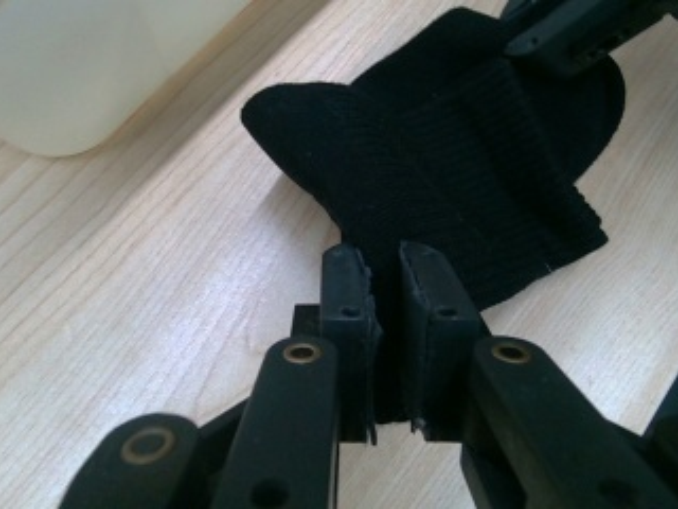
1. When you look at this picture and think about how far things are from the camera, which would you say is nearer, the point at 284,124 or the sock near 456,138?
The point at 284,124.
